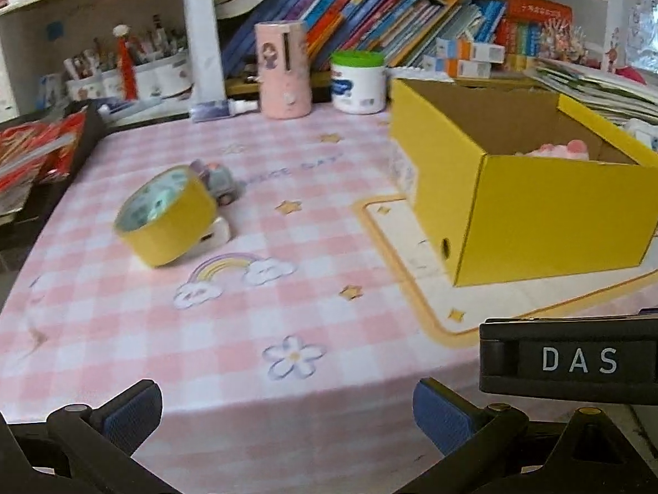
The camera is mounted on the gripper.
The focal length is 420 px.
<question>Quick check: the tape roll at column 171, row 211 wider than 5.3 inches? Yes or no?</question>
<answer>no</answer>
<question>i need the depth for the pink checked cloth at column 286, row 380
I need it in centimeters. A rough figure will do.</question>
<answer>The pink checked cloth at column 286, row 380 appears at a camera distance of 27 centimeters.</answer>
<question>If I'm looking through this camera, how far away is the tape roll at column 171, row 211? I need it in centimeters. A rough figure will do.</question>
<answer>The camera sees the tape roll at column 171, row 211 at a depth of 33 centimeters.</answer>
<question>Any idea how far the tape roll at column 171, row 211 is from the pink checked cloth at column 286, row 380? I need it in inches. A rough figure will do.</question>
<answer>Going straight from the tape roll at column 171, row 211 to the pink checked cloth at column 286, row 380 covers 7 inches.</answer>
